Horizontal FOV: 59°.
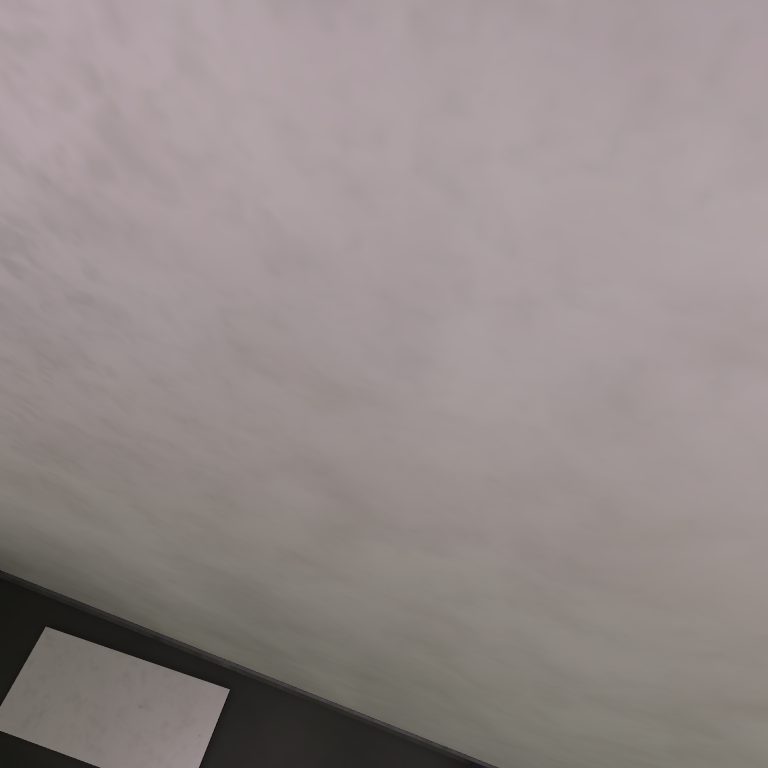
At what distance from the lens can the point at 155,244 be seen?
1.826 ft

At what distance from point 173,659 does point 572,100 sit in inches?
98.34

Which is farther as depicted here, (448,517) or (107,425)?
(107,425)

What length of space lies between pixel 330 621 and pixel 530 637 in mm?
494

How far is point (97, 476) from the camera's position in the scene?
44.44 inches

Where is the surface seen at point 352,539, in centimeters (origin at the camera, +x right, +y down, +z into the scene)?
(-4.5, 22.1, 95.2)

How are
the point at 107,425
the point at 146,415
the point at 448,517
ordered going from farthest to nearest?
the point at 107,425 → the point at 146,415 → the point at 448,517

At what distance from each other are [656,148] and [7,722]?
268.5cm

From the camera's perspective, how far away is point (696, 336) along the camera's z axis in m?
0.436

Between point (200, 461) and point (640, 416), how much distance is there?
601 millimetres

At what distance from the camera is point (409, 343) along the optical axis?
546 mm

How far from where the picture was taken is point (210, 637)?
205.5cm

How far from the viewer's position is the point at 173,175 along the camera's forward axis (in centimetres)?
48.3

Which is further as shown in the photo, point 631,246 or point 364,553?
point 364,553

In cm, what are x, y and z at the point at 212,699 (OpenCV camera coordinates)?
(-59.2, 108.8, 231.5)

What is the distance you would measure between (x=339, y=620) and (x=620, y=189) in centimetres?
115.7

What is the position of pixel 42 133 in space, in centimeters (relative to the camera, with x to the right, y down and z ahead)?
(-25.2, -18.5, 49.5)

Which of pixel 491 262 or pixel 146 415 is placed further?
pixel 146 415

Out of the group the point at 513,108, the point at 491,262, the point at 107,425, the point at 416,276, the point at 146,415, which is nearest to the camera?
the point at 513,108

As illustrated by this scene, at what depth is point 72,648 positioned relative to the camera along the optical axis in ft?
7.850

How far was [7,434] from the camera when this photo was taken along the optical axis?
1.113 m

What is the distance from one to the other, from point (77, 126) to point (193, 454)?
50.8 centimetres

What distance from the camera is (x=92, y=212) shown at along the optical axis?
0.551 meters
